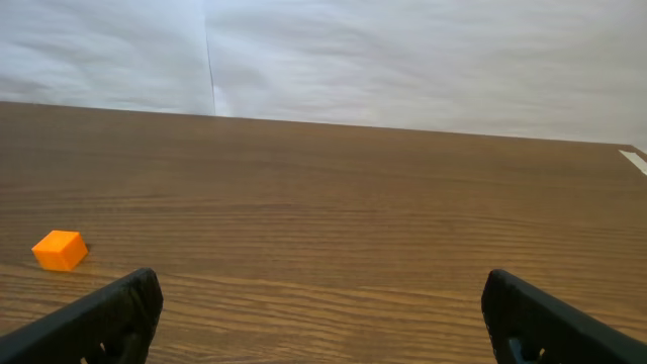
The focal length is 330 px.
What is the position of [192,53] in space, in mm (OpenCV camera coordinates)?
(-227, -232, 577)

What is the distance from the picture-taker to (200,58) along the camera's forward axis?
0.582m

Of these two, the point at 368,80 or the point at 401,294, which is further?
the point at 368,80

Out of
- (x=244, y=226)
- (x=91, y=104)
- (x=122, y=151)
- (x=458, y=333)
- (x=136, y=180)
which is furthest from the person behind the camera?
(x=91, y=104)

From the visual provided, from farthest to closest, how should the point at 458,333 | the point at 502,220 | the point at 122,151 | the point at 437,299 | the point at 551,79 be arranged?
the point at 551,79, the point at 122,151, the point at 502,220, the point at 437,299, the point at 458,333

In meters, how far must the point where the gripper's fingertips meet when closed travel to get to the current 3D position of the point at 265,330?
0.196

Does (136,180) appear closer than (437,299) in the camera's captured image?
No

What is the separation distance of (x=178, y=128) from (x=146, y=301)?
54.9 centimetres

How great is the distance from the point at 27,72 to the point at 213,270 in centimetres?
60.3

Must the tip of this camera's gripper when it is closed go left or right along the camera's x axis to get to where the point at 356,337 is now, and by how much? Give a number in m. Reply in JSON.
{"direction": "right", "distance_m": 0.028}

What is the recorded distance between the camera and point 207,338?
0.259 metres

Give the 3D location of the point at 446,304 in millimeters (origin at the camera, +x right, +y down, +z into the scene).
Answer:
(115, 110, 304)

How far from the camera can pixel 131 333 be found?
3.41 inches

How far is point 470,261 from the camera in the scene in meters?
0.354

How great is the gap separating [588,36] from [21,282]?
0.812m

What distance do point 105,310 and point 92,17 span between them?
661 millimetres

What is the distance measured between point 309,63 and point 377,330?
45.4 centimetres

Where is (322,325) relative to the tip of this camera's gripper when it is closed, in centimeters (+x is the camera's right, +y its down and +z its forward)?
(0.1, 8.7, 18.0)

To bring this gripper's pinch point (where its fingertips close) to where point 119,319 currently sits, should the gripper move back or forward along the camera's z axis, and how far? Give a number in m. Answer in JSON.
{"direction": "back", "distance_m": 0.019}

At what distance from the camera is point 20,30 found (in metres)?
0.570

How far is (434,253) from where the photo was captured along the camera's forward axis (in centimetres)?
36.1

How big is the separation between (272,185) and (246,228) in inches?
3.65

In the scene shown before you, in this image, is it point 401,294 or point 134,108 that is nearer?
point 401,294

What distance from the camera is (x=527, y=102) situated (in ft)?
1.973

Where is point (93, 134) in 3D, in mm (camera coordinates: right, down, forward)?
(-380, -84, 547)

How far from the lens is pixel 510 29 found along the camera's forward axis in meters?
0.531

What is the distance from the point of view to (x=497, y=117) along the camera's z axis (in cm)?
62.0
